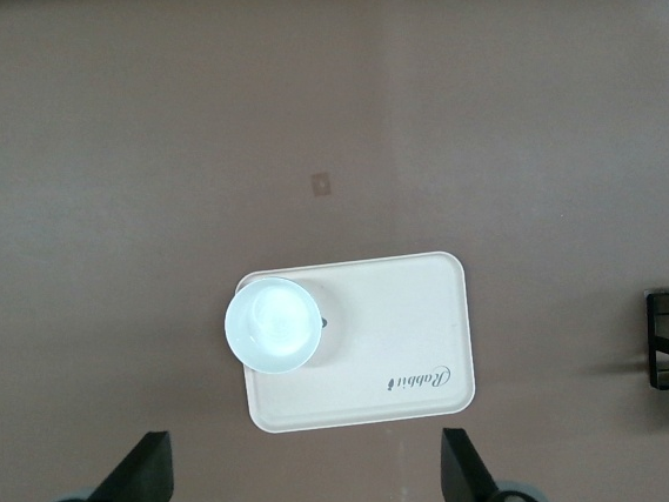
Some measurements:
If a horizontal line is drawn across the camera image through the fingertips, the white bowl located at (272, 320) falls above it.
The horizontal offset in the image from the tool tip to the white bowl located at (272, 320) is 7.6 centimetres left.
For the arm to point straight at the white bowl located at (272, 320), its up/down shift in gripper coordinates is 4.6 centimetres down.
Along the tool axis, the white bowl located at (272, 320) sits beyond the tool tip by 42.8 centimetres.
